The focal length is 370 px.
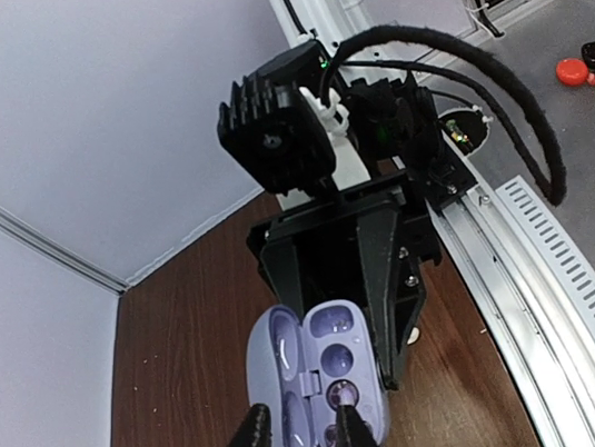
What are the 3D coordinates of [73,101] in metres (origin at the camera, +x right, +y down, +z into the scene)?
(-0.398, -0.218, 0.563)

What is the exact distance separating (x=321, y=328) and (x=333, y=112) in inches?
3.77

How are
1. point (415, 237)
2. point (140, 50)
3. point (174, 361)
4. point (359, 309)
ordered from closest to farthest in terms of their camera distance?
point (359, 309) → point (415, 237) → point (140, 50) → point (174, 361)

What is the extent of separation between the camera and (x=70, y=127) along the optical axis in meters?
0.595

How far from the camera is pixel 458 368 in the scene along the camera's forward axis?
0.344 m

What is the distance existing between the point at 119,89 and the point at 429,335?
1.989 feet

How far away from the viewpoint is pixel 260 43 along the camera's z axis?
57.2cm

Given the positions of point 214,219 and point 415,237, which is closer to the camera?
point 415,237

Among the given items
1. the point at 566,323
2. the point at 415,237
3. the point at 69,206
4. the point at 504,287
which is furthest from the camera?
the point at 69,206

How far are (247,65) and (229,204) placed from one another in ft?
1.018

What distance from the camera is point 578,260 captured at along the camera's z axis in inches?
12.47

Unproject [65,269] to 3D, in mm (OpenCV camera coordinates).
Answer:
(-562, 110, 783)

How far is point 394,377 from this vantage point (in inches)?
5.27

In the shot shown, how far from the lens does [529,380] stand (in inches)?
11.56

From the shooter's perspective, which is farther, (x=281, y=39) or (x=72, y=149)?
(x=72, y=149)

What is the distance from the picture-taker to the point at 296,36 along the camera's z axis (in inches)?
11.23

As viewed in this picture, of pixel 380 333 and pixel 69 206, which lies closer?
pixel 380 333

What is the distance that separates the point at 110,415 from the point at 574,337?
0.799m

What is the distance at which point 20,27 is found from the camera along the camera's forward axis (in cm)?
44.4

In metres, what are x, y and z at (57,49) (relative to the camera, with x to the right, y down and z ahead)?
(-0.401, -0.291, 0.492)

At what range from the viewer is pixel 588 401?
0.808 ft

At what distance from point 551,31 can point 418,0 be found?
0.238 m

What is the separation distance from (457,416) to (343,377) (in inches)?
10.73
